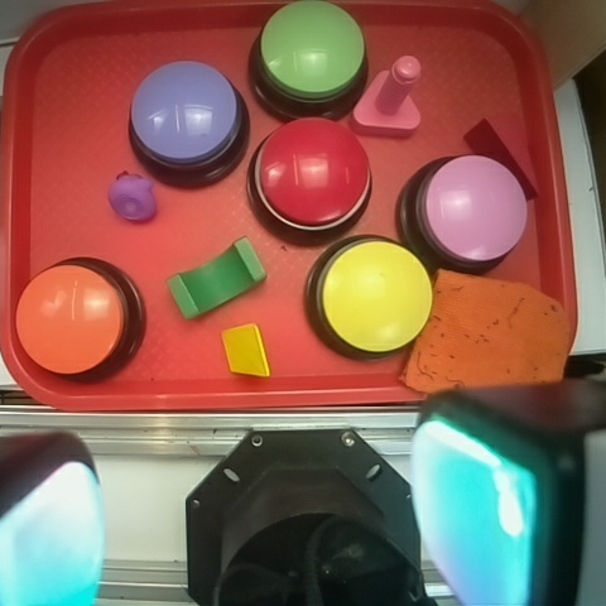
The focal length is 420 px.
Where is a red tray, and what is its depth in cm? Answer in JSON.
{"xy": [68, 38], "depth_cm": 30.5}
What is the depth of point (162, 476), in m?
0.29
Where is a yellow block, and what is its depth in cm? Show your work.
Position in the image: (246, 350)
Endpoints: (239, 326), (251, 375)
Span in pixels = sqrt((251 - 239)^2 + (375 - 326)^2) = 50 px
Actual span ≈ 3.2 cm
Distance from the camera = focal length * actual span / span in pixels = 420 * 3.2 / 50 = 26.9 cm
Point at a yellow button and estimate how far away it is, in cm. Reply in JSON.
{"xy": [376, 297], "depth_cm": 26.4}
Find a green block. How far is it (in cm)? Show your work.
Position in the image: (215, 279)
Endpoints: (175, 303), (258, 257)
Span in pixels = sqrt((258 - 175)^2 + (303 - 257)^2) = 95 px
Actual span ≈ 6.1 cm
Distance from the camera = focal length * actual span / span in pixels = 420 * 6.1 / 95 = 27.0 cm
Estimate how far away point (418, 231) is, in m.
0.28
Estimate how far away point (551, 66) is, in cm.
30.3
